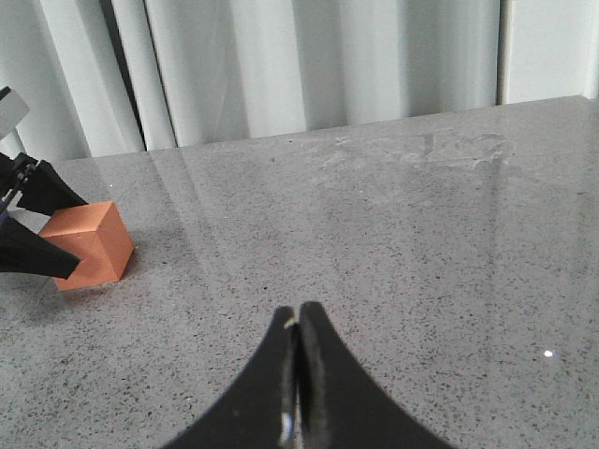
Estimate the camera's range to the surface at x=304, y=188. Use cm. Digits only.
57.3
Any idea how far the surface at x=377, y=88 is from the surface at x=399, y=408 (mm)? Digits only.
707
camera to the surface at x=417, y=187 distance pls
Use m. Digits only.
0.530
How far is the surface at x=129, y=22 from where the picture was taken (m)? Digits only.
0.690
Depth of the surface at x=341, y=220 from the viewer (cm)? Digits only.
49.1
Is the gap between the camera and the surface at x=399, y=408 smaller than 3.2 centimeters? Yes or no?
no
